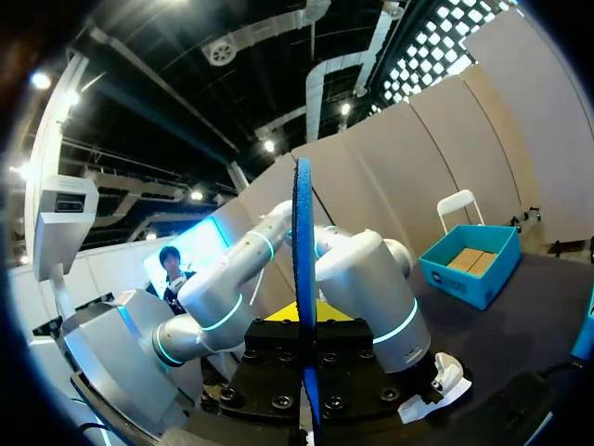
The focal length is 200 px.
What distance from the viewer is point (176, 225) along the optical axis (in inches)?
204.92

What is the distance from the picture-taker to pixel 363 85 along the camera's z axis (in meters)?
4.55

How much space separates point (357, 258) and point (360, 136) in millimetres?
1949

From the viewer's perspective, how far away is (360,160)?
1873 mm

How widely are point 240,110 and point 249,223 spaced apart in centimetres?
368.6

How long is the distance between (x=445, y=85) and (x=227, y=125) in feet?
16.00

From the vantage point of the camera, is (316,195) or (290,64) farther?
(290,64)

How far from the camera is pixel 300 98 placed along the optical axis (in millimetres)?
4485

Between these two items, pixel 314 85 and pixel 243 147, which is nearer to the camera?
pixel 314 85

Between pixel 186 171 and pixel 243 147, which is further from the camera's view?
pixel 243 147

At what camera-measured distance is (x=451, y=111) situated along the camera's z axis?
137.1 cm

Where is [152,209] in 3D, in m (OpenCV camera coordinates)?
(-4.831, -0.581, 4.541)

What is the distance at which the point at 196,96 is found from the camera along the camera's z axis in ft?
9.11

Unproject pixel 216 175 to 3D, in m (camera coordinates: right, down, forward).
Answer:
(-3.025, -1.724, 5.648)

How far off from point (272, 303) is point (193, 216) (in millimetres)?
4966

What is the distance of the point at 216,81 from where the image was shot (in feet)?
9.01

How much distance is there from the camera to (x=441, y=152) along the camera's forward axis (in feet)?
5.29

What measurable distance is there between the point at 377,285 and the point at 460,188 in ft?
7.12

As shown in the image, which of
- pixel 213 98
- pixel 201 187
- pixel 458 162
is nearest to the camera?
pixel 458 162

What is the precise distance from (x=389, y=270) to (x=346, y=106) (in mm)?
6425

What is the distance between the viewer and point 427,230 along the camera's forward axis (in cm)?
184.3

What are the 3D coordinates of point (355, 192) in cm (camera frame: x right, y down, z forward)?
(43.8, -34.3, 182.3)

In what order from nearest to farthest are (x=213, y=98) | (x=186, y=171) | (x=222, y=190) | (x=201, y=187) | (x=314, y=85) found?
1. (x=213, y=98)
2. (x=314, y=85)
3. (x=186, y=171)
4. (x=201, y=187)
5. (x=222, y=190)
